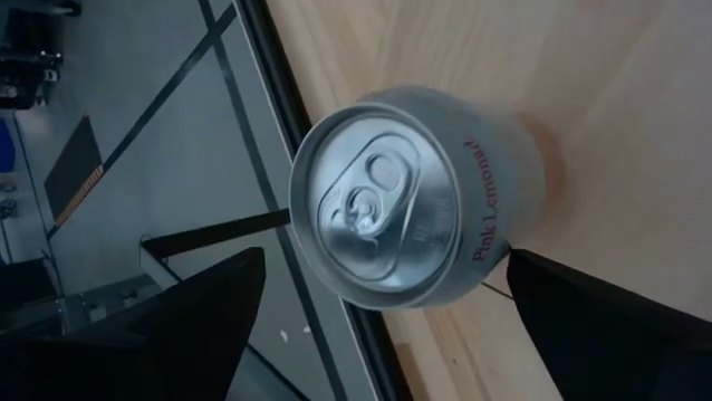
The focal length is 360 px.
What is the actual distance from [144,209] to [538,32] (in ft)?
8.516

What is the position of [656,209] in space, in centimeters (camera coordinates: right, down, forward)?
(12.4, 0.4, 14.6)

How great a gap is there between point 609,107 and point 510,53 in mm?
51

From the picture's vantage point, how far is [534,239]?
0.578ft

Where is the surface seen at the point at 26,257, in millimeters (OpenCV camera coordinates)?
(-3624, 625, 3951)

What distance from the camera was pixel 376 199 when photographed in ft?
0.298

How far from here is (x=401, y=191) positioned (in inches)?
3.47

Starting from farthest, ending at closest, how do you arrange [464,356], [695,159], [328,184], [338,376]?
[338,376] → [464,356] → [695,159] → [328,184]

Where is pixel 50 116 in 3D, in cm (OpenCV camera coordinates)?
(-267.8, -73.4, 316.1)

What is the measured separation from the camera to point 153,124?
211.1 centimetres

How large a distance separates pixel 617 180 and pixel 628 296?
0.330 ft

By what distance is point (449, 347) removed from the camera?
261 millimetres

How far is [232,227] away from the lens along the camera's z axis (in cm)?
20.0

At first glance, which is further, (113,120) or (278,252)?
(113,120)

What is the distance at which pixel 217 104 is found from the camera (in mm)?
1717

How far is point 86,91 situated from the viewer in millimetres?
2627

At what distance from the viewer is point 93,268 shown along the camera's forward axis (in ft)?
9.905

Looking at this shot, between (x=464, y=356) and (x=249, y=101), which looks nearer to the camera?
(x=464, y=356)

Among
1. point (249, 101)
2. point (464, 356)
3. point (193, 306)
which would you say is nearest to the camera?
point (193, 306)

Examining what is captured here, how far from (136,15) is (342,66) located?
7.776ft

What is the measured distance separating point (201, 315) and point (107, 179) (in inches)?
122.44

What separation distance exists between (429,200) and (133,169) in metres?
2.701

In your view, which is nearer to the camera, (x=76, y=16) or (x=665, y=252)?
(x=665, y=252)
